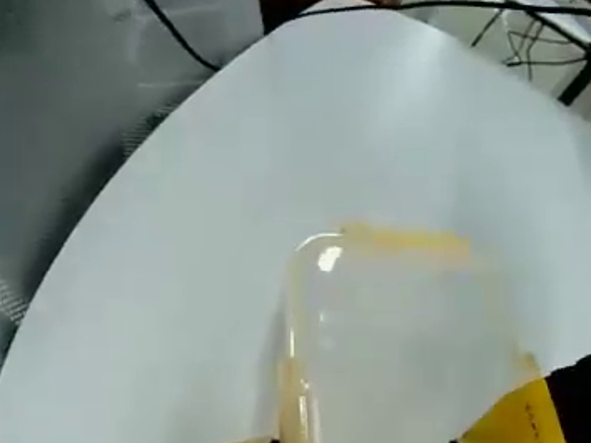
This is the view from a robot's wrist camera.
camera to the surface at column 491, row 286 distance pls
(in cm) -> 23.3 cm.
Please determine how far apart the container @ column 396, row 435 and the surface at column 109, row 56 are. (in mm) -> 341 mm.
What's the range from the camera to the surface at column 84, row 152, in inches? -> 9.7 in.
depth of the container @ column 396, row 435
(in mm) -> 163 mm.
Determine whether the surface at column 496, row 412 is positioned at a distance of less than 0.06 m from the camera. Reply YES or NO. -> NO.
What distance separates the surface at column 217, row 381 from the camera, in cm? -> 17.1 cm.
